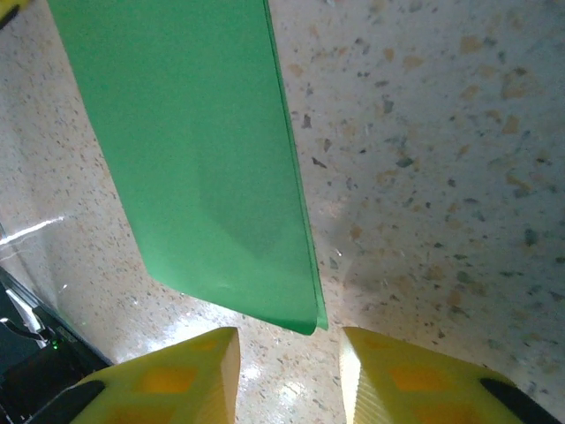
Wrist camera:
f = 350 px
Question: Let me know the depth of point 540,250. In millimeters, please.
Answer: Around 62 mm

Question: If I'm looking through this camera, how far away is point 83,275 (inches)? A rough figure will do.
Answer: Around 10 in

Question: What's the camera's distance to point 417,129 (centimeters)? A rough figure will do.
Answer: Around 7 cm

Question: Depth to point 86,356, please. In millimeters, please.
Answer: Around 369 mm

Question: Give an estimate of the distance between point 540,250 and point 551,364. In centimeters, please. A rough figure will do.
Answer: Around 3 cm

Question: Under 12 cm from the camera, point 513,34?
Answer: Yes

